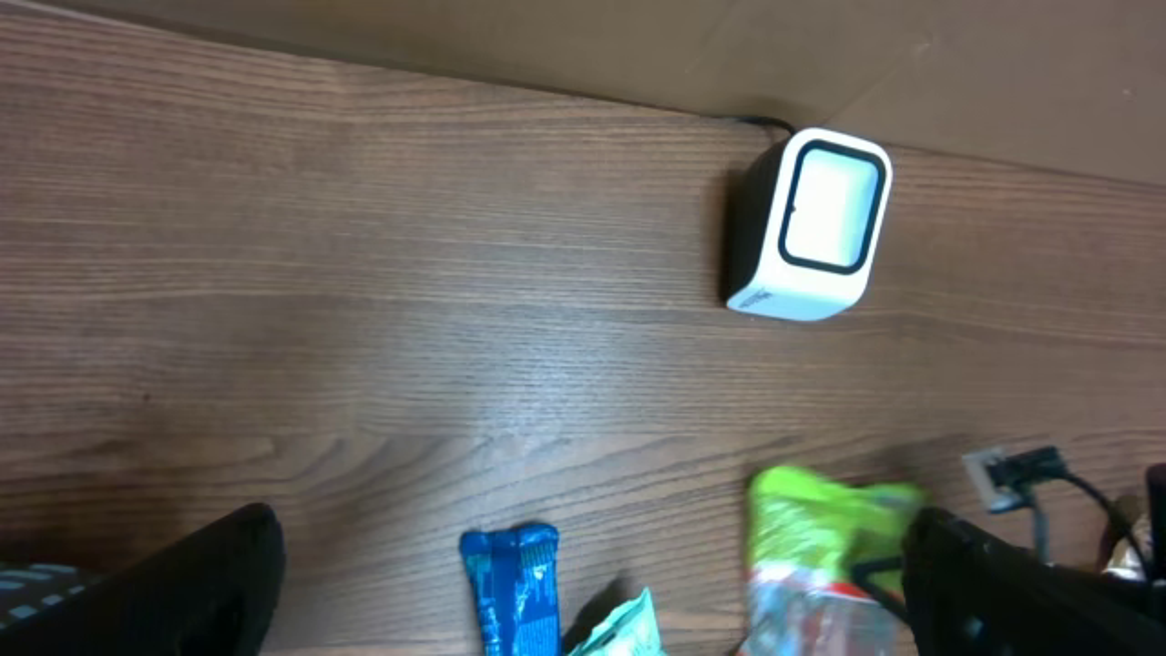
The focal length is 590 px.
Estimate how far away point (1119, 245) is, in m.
0.597
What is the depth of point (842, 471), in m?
0.467
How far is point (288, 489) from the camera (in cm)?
35.9
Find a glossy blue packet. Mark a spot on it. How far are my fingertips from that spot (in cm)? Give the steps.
Where the fingertips would meet: pixel (582, 538), depth ~ 9.5 cm
Glossy blue packet: pixel (507, 556), depth ~ 36.8 cm
Forward = object depth - fingertip depth = 36.8 - 9.5 = 27.3 cm
Right of the fingertips ~ -5.0 cm
Down from the fingertips ~ 10.8 cm
Total distance = sqrt(forward**2 + right**2 + down**2) = sqrt(27.3**2 + (-5.0)**2 + 10.8**2) = 29.8 cm
